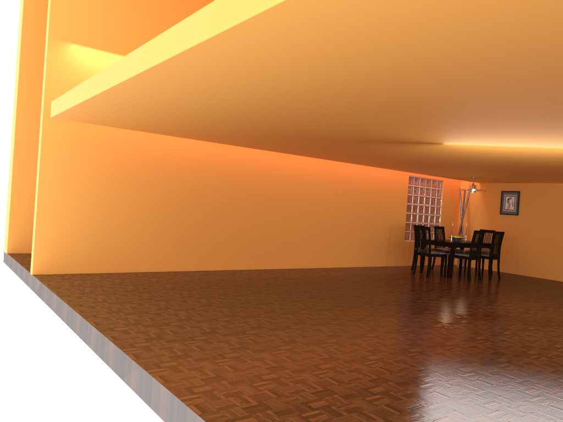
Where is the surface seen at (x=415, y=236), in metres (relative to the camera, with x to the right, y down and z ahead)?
(2.36, 0.44, 8.58)

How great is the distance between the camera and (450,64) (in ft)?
7.88

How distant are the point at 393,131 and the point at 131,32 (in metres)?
3.56

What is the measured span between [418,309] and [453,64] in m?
3.21

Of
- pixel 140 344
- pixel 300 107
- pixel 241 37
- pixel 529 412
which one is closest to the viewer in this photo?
pixel 241 37

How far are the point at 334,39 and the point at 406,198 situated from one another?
7331 mm

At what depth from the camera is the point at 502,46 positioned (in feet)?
6.95

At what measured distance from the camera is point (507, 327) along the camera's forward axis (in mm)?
4459

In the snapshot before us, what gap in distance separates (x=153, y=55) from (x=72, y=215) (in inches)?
136

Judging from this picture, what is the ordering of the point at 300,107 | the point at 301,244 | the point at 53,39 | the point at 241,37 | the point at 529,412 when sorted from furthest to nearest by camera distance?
the point at 301,244
the point at 53,39
the point at 300,107
the point at 529,412
the point at 241,37

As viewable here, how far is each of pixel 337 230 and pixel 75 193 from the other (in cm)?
421

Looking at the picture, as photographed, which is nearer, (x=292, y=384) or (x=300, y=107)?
(x=292, y=384)

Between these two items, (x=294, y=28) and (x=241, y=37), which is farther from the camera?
(x=241, y=37)

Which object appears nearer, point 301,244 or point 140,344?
point 140,344

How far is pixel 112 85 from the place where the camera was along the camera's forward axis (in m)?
3.43

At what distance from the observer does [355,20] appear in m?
1.94

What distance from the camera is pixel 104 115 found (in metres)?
4.72

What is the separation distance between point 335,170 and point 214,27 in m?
5.96

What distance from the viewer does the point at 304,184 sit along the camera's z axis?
7.70 metres

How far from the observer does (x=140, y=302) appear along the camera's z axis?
4413 mm

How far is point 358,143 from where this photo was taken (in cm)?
541

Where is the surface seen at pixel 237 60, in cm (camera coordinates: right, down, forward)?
(-24, -80, 260)

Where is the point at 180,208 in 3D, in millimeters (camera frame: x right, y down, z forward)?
(-1339, -33, 6472)
